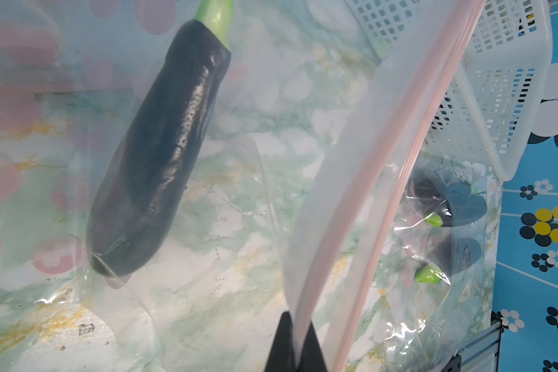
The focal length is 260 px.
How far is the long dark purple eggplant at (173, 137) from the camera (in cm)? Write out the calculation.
Real size ≈ 4.1 cm
Edge pixels: (132, 120), (200, 148)
Apparent size = √((200 - 132)² + (148 - 120)²) = 74 px
Depth = focal length · real size / apparent size = 260 · 4.1 / 74 = 14.4 cm
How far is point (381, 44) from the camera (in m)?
0.326
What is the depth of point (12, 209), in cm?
16.6
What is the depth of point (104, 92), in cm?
18.8
